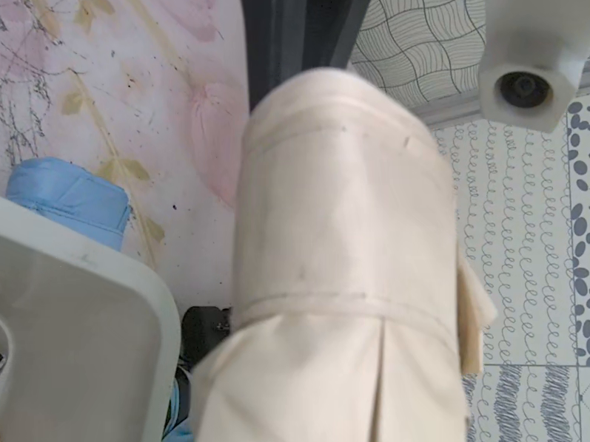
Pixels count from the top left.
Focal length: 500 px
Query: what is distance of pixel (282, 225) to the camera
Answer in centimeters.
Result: Approximately 7.6 centimeters
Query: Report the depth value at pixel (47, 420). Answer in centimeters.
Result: Approximately 23.4 centimeters
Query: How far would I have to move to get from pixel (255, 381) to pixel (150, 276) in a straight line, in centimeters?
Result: Approximately 16.5 centimeters
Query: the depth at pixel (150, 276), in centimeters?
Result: Approximately 22.0 centimeters
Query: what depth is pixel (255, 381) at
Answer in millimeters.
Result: Approximately 65 millimeters
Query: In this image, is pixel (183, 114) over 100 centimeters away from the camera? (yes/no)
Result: No
